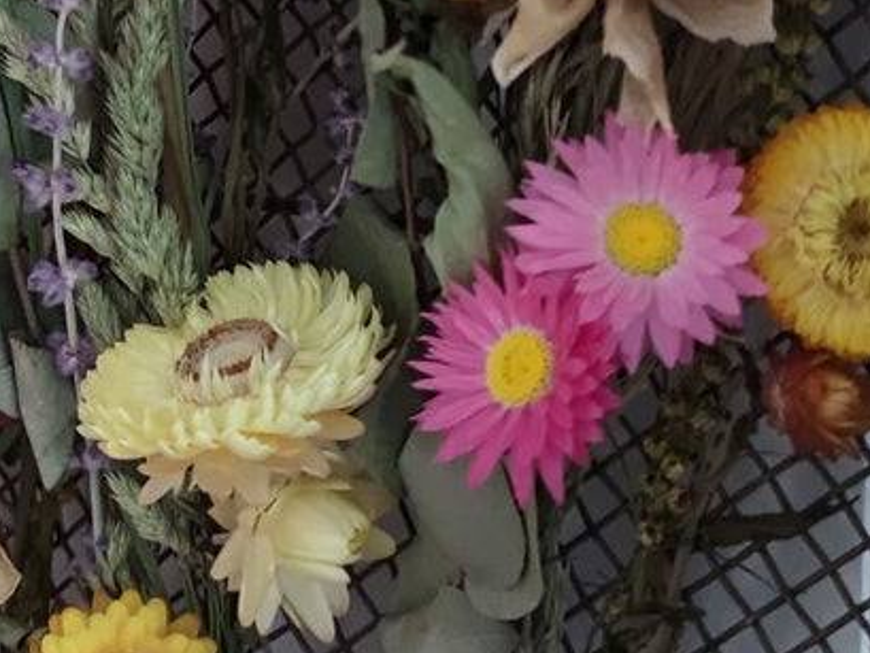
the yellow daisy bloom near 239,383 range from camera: 41.8 centimeters
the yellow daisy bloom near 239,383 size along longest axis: 4.3 centimeters
